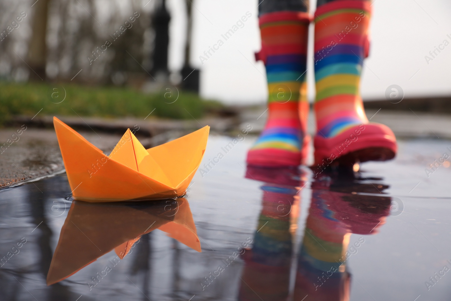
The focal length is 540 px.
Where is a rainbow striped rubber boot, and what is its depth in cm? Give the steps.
Location: (283, 89)
Edges: (280, 165), (287, 11)
Size in pixels = sqrt((287 - 280)^2 + (165 - 11)^2) = 154 px
Physical size ≈ 24.1 cm
Distance from the camera = focal length * physical size / size in pixels = 540 * 24.1 / 154 = 84.5 cm
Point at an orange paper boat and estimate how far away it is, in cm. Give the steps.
Location: (130, 167)
Edges: (65, 167), (199, 164)
Size in pixels = sqrt((199 - 65)^2 + (167 - 164)^2) = 134 px
Physical size ≈ 11.9 cm
Distance from the camera = focal length * physical size / size in pixels = 540 * 11.9 / 134 = 48.0 cm
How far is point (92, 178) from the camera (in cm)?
47.2
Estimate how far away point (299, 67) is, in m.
0.86
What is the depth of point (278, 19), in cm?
83.5
